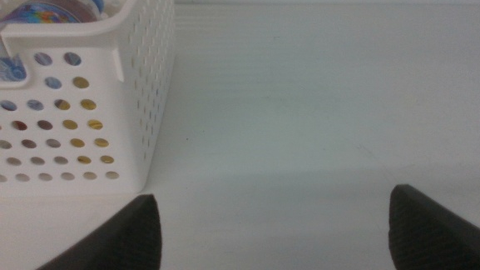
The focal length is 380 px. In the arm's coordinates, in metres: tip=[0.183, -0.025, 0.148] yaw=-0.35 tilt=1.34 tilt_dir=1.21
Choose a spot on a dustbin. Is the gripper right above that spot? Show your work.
Dustbin: pixel (92, 94)
Going straight down, the gripper lands: below the picture
Error right in the picture ≈ -0.106 m
Error up in the picture ≈ 0.115 m
Picture right, in the arm's axes = (cos(yaw), sin(yaw)) = (cos(-0.35), sin(-0.35)) = (0.939, -0.343)
Picture up, in the arm's axes = (-sin(yaw), cos(yaw)) = (0.343, 0.939)
Move = error right × picture right + error up × picture up = -0.106 × (0.939, -0.343) + 0.115 × (0.343, 0.939) = (-0.060, 0.144) m
New position = tip + move = (0.183, -0.025) + (-0.060, 0.144) = (0.123, 0.119) m
Length of the move = √((-0.060)² + 0.144²) = 0.156 m
Lined up (within 0.02 m)? 0.156 ≥ 0.02, so no
